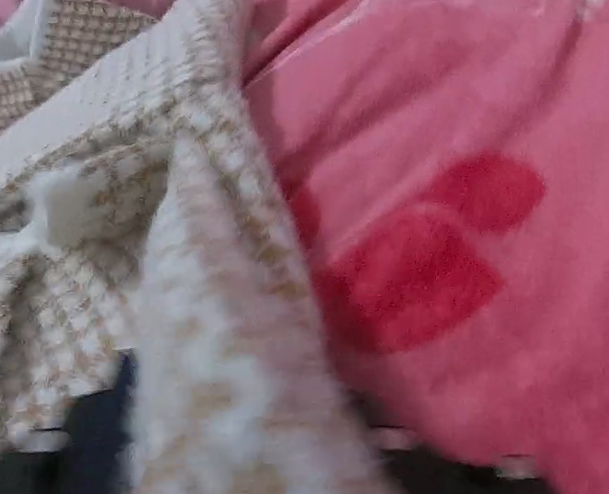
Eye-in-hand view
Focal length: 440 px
Operator: Which of the two, the spot at pixel [450, 72] or the spot at pixel [458, 345], is further from the camera?
Robot: The spot at pixel [450, 72]
Operator: Is it the case that the spot at pixel [537, 287] lies farther from the camera than the spot at pixel [402, 468]? Return a boolean.
Robot: True
Operator: Give me the direct distance from the spot at pixel [550, 454] to the spot at pixel [537, 287]. Report lengths in cm.
Robot: 4.2cm
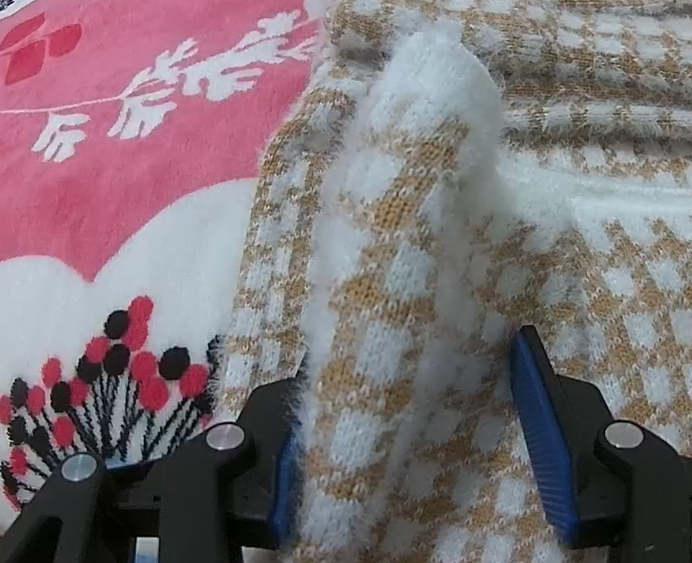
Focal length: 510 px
Operator: Which of the two, the spot at pixel [423, 72] or the spot at pixel [465, 360], is further from the camera?
Robot: The spot at pixel [465, 360]
Operator: Is it the case that the spot at pixel [346, 471] lies farther from the camera than the spot at pixel [488, 298]? Return a boolean.
Robot: False
Operator: Give me the direct distance from the spot at pixel [346, 471] to the spot at pixel [652, 307]. Report lengths in cm.
Robot: 7.5cm
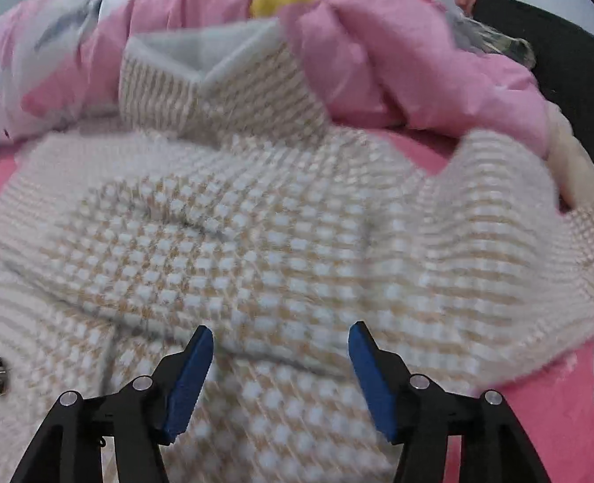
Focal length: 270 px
Operator: Which of the two, the spot at pixel [200, 377] or the spot at pixel [501, 293], is further from the camera?
Robot: The spot at pixel [501, 293]
Operator: Is it the case that the spot at pixel [369, 385] lies farther from the camera than the spot at pixel [341, 72]? Return a boolean.
Robot: False
Operator: Give me the direct distance from the spot at pixel [369, 385] to the spot at pixel [179, 315]. Report lengths in cm.
Robot: 9.5cm
